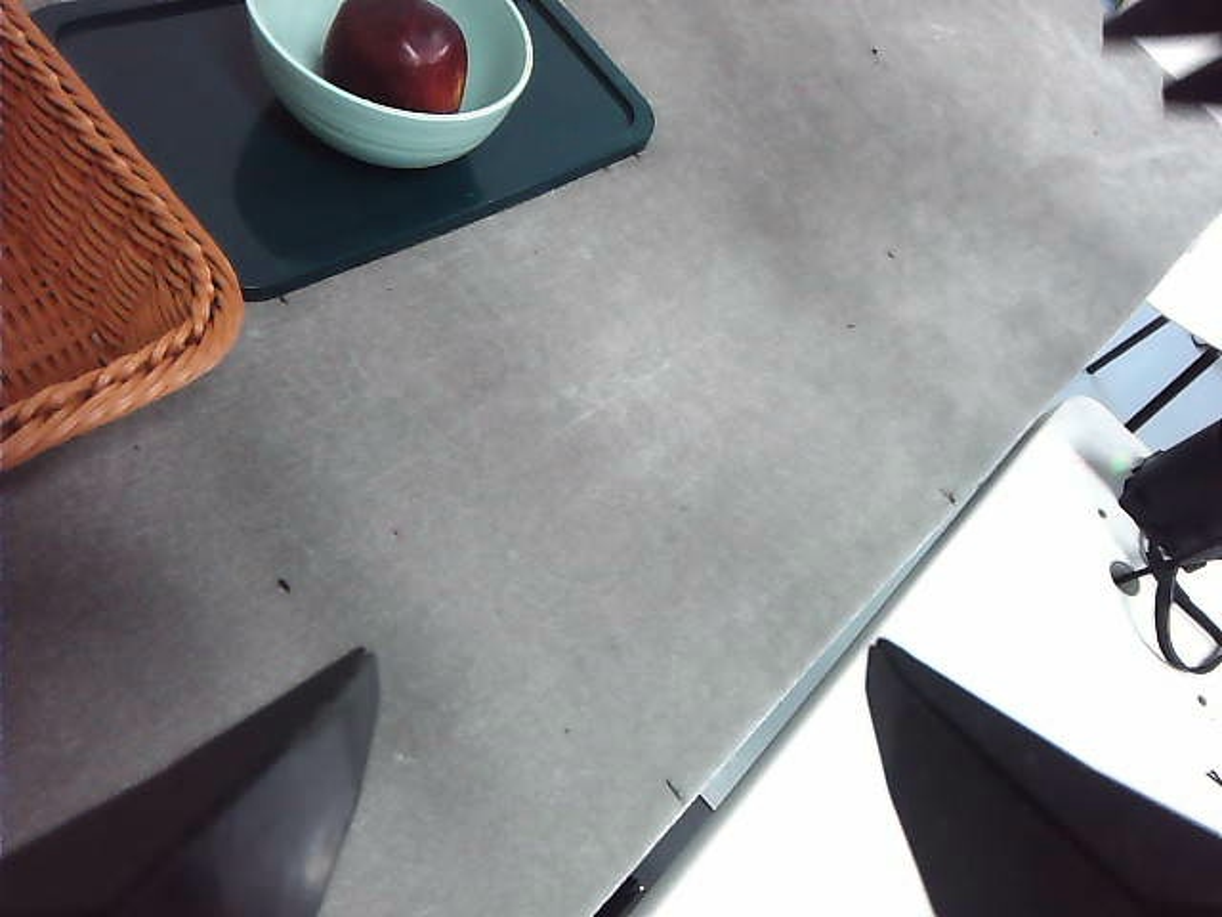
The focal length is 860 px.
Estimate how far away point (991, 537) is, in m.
0.439
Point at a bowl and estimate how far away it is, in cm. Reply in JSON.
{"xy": [394, 121], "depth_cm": 34.4}
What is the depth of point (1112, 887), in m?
0.069
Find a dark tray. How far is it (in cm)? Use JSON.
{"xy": [287, 191], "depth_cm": 37.5}
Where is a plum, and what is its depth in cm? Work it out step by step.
Position in the image: (398, 52)
Opposite edges: (327, 40), (468, 64)
Size in the image = √((468 - 327)² + (64 - 40)²) = 143 px
True size ≈ 5.9 cm
Depth = focal length × true size / size in the image = 860 × 5.9 / 143 = 35.5 cm
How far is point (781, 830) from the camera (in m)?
0.329
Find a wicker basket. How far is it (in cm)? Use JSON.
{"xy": [84, 287], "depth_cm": 30.6}
